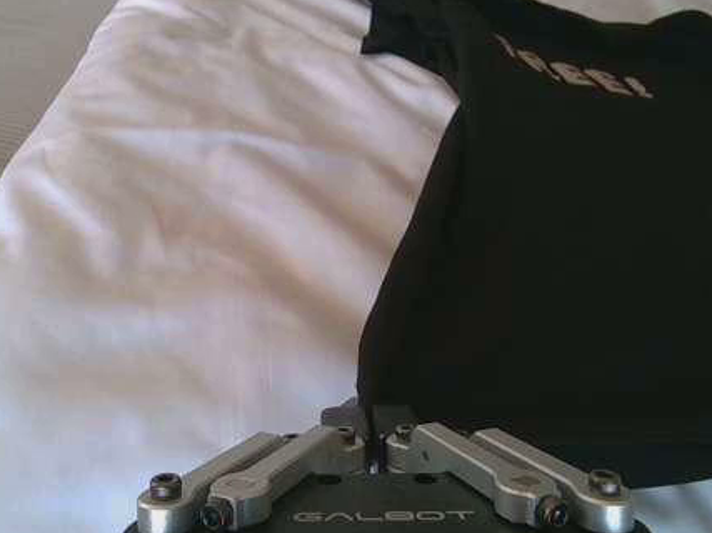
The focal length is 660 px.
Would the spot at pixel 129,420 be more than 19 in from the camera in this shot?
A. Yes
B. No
B

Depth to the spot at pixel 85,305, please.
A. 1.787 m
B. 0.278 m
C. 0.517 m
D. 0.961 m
B

